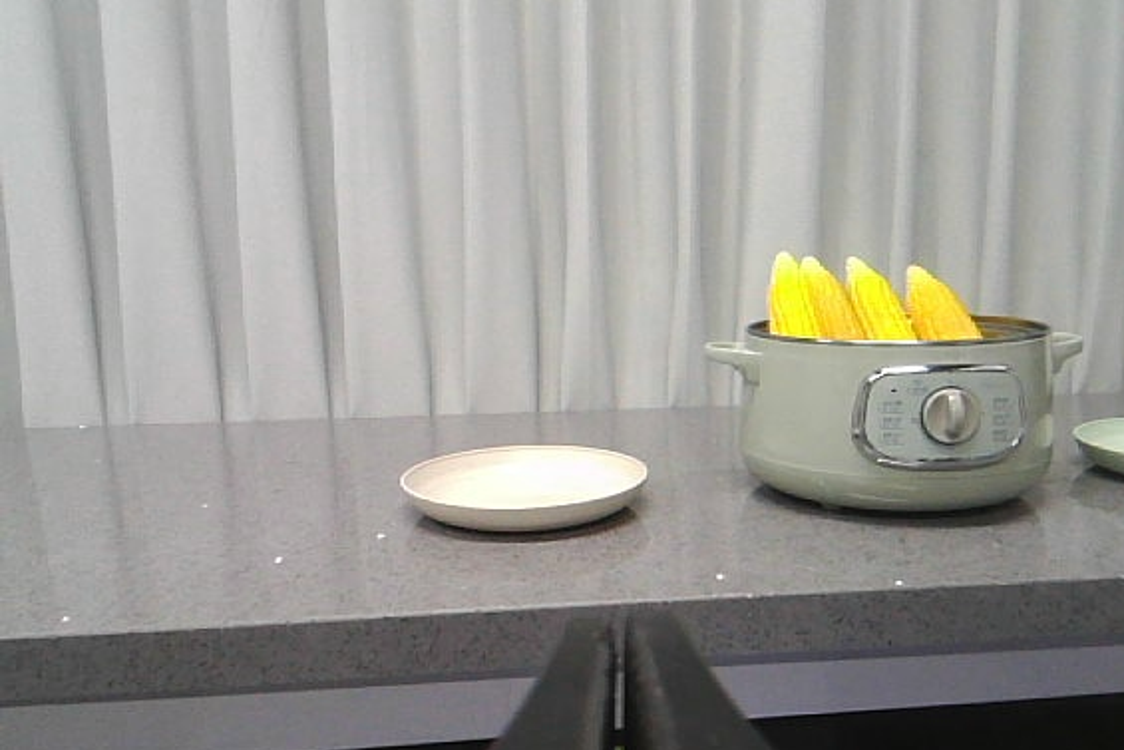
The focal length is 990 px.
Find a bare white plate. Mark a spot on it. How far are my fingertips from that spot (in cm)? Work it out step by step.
Where the fingertips would meet: pixel (615, 681), depth ≈ 12.0 cm
Bare white plate: pixel (502, 486), depth ≈ 86.5 cm
Ahead = object depth − fingertip depth = 86.5 − 12.0 = 74.5 cm
Right of the fingertips ≈ -9.7 cm
Down from the fingertips ≈ 1.6 cm
Total distance = √(ahead² + right² + down²) = √(74.5² + (-9.7)² + 1.6²) = 75.1 cm
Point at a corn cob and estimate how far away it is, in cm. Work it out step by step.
Pixel: (939, 315)
Opposite edges: (912, 320), (955, 295)
Size in pixels = √((955 − 912)² + (320 − 295)²) = 50 px
Physical size ≈ 4.1 cm
Distance = focal length × physical size ÷ size in pixels = 990 × 4.1 ÷ 50 = 81.2 cm
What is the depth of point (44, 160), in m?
1.10
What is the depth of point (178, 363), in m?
1.16
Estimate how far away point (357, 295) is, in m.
1.16
